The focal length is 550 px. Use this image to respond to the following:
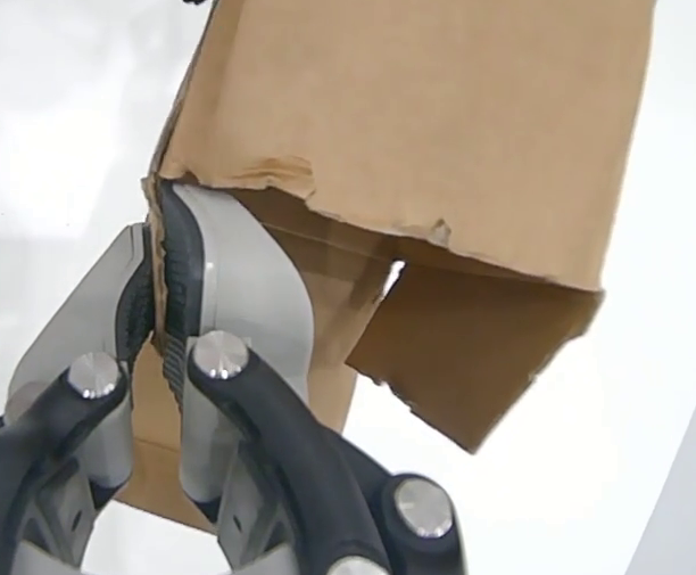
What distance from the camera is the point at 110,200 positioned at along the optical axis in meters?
0.278

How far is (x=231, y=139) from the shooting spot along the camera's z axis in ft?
0.293

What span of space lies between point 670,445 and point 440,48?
0.405 metres

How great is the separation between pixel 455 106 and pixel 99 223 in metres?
0.234

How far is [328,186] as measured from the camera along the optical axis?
0.309 feet

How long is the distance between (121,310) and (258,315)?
25 mm

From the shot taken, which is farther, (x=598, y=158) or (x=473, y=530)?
(x=473, y=530)

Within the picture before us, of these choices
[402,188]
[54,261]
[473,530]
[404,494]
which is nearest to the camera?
[404,494]

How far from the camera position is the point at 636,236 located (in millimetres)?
408

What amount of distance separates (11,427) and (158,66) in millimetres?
264

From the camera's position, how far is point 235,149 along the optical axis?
0.294ft

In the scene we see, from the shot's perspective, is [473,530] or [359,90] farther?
[473,530]

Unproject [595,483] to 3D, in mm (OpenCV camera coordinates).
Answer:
(150, 122, 404)

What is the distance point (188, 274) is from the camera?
94mm

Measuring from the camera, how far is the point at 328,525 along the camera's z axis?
68mm

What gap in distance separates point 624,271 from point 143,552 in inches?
13.55

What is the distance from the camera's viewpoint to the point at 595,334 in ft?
1.308

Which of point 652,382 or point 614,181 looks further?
point 652,382

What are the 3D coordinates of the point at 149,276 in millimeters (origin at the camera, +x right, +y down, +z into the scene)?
(-39, -2, 103)

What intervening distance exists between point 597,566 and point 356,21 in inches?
16.26

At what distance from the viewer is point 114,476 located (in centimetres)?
8.3

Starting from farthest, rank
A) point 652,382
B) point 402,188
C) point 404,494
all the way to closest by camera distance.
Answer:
point 652,382, point 402,188, point 404,494

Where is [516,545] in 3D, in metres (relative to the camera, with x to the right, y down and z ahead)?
(0.098, 0.156, 0.384)
